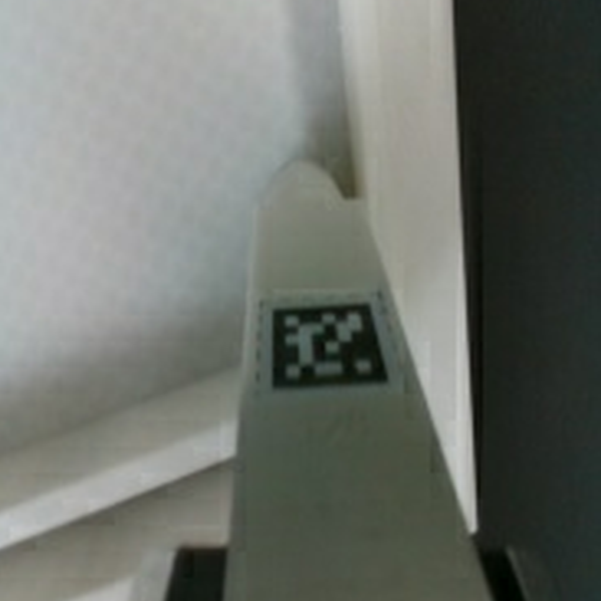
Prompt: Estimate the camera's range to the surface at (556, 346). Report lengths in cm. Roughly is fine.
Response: roughly 19 centimetres

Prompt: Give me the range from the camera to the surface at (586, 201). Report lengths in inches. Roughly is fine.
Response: roughly 7 inches

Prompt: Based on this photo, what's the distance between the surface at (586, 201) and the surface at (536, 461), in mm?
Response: roughly 59 millimetres

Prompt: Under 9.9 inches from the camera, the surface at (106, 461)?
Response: yes

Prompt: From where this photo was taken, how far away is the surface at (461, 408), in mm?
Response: roughly 164 millimetres

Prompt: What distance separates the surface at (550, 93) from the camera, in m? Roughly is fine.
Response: roughly 0.18 metres

